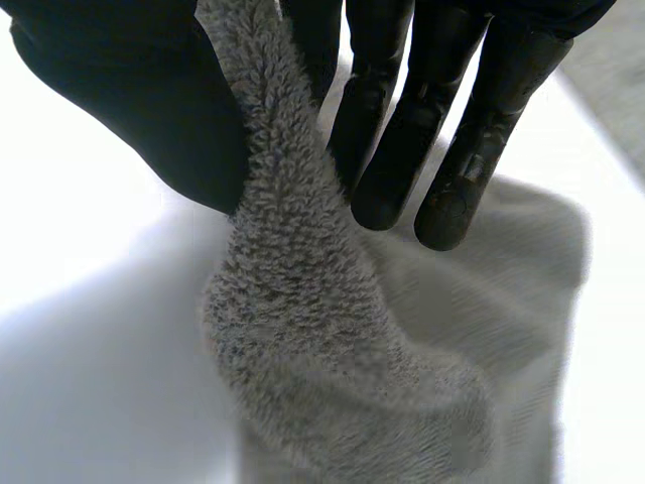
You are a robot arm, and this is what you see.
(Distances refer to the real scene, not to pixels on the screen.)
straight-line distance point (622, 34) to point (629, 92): 7.3cm
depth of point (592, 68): 53.9cm
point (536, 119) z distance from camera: 51.3cm
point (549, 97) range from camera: 55.6cm
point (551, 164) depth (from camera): 48.6cm
